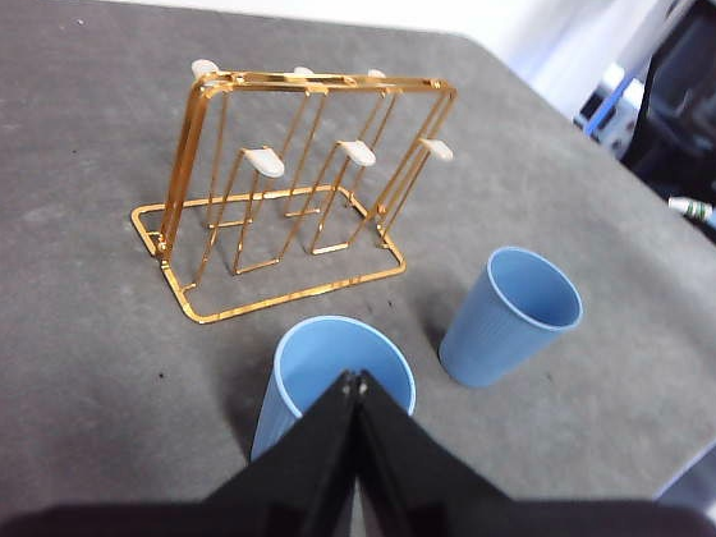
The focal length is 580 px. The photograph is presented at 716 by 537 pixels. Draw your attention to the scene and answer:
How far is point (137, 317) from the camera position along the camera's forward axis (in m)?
0.425

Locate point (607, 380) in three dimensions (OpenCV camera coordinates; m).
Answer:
(0.250, 0.112, 0.584)

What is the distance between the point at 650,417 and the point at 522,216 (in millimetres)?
285

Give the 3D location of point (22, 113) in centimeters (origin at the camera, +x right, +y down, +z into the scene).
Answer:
(-30.1, -13.9, 52.2)

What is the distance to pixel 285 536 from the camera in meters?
0.063

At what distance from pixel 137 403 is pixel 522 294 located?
311 mm

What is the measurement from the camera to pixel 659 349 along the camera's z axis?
653 mm

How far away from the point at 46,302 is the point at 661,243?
786mm

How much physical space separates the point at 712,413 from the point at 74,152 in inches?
26.61

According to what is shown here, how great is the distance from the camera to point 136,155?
543 millimetres

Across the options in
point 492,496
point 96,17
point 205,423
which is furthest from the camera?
point 96,17

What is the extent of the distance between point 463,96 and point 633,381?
531 millimetres

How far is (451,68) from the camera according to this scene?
1.002m

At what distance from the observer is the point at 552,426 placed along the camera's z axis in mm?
511

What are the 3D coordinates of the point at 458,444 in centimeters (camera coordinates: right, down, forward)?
(7.9, 13.9, 45.7)

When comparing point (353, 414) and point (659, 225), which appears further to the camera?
point (659, 225)

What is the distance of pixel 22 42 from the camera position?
59.2 cm

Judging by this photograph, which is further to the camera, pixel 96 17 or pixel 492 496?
pixel 96 17

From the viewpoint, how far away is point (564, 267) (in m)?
0.699

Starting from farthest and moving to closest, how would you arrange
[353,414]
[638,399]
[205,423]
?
[638,399] → [205,423] → [353,414]

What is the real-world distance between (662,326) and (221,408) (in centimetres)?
53.9

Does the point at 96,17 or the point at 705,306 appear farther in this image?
the point at 705,306

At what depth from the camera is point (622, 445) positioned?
52.6 cm
